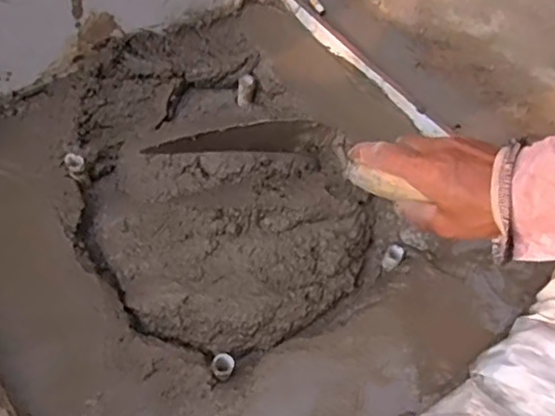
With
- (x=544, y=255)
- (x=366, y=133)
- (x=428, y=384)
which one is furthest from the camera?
(x=366, y=133)

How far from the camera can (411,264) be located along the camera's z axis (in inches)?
23.00

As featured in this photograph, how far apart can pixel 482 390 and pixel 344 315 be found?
14.5 cm

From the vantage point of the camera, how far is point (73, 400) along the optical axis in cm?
49.7

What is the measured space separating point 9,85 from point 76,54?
75mm

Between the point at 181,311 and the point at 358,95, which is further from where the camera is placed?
the point at 358,95

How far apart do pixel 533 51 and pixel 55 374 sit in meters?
0.619

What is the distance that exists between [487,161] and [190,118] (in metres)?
0.365

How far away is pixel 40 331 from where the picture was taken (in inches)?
20.83

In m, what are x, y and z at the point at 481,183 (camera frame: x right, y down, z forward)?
(0.146, -0.018, 0.434)

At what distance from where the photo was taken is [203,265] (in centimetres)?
55.0

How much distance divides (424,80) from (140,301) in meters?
0.395

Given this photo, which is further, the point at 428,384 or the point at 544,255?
the point at 428,384

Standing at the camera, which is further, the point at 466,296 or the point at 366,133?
the point at 366,133

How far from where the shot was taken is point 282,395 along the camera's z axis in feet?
1.671

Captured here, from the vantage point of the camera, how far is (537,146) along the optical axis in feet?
1.406

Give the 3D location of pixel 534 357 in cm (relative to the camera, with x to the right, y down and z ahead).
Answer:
(20.5, 11.9, 48.1)

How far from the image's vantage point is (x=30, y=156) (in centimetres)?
62.5

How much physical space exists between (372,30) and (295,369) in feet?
1.366

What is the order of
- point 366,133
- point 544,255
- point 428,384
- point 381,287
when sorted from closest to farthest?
point 544,255 < point 428,384 < point 381,287 < point 366,133

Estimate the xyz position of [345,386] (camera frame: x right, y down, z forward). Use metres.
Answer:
(0.058, 0.153, 0.519)

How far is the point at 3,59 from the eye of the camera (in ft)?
2.023

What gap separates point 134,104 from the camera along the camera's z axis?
26.71 inches
